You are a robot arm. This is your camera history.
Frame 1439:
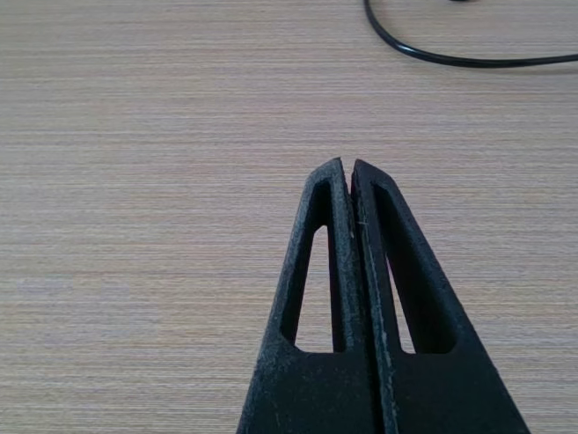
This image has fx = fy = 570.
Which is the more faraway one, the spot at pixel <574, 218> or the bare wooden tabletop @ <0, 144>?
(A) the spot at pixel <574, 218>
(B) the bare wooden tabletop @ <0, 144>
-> B
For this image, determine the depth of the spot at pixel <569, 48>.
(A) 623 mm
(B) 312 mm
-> B
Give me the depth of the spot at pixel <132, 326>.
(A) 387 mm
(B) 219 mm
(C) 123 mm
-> B
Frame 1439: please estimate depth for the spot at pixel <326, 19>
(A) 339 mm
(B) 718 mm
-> A
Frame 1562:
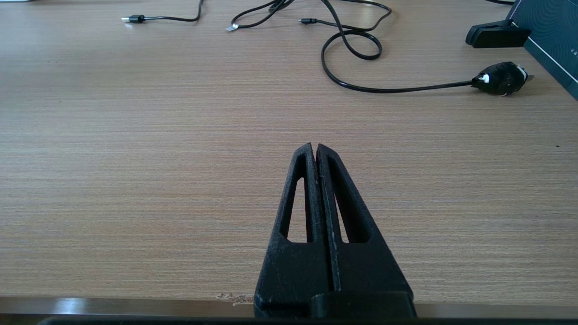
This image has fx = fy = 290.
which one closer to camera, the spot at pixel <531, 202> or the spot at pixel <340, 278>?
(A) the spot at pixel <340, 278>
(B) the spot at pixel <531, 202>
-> A
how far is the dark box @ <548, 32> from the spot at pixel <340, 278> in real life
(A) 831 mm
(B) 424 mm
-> B
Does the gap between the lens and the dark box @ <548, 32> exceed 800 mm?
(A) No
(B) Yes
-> A
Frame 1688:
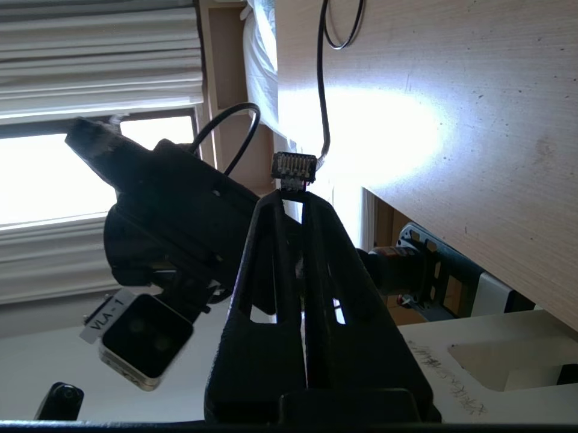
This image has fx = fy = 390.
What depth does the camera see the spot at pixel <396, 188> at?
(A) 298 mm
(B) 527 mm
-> B
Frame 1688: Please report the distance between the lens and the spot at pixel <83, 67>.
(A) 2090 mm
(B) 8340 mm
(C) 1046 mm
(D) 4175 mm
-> A
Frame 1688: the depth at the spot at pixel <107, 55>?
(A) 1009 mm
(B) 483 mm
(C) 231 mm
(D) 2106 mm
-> D
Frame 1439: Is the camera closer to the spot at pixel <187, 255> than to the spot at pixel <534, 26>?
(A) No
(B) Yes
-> B
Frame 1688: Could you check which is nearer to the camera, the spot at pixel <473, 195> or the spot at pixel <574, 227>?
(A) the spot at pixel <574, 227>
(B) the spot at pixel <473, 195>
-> A
